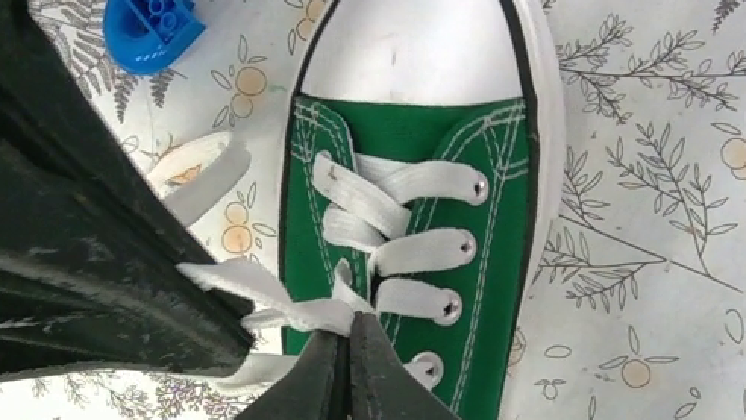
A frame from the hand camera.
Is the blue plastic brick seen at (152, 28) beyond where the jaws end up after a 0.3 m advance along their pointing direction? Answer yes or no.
No
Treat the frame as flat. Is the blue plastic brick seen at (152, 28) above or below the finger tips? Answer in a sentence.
The blue plastic brick seen at (152, 28) appears above the finger tips in the frame.
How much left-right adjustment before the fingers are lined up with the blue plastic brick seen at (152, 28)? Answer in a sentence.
To be in line with the blue plastic brick seen at (152, 28), the fingertips should slide 7.3 cm left.
